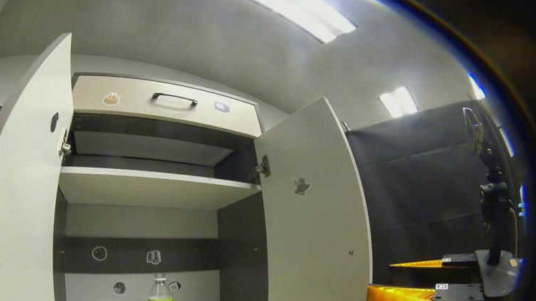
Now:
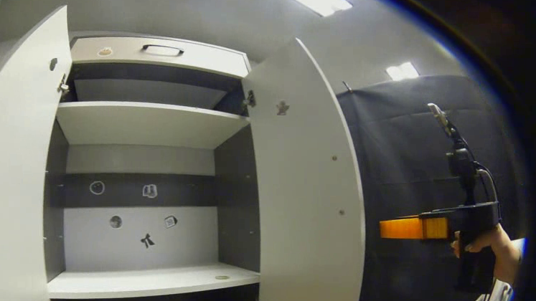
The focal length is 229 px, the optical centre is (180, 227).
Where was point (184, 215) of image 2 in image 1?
[187, 280]
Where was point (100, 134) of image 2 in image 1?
[102, 196]
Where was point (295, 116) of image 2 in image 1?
[316, 193]
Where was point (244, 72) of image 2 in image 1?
[257, 131]
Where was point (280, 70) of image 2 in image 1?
[301, 139]
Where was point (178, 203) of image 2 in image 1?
[182, 269]
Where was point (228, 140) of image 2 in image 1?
[235, 204]
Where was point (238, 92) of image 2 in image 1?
[249, 153]
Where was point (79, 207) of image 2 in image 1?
[81, 273]
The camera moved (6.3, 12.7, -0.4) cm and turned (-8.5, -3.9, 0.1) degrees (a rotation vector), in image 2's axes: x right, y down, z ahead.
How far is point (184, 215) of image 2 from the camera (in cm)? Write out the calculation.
In image 1: (187, 280)
Lens distortion: too large to triangulate
Depth: about 74.0 cm
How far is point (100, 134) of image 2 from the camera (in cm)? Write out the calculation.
In image 1: (102, 196)
Lens distortion: too large to triangulate
Depth: about 59.3 cm
